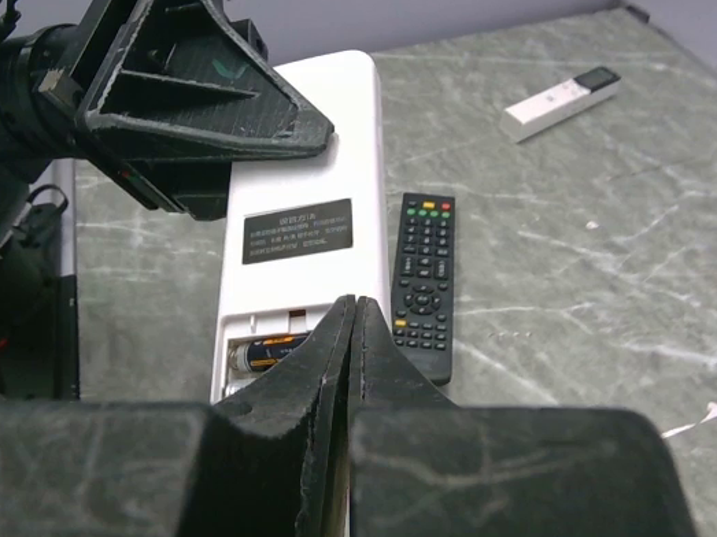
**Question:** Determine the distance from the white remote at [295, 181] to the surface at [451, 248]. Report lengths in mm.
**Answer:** 277

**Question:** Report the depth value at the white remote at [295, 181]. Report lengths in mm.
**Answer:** 177

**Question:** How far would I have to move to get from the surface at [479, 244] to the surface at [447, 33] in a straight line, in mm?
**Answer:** 379

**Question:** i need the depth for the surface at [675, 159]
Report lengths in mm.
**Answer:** 526

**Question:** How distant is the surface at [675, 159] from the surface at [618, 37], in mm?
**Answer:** 233

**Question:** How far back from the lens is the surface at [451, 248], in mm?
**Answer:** 436

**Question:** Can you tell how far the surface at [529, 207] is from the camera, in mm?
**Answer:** 488

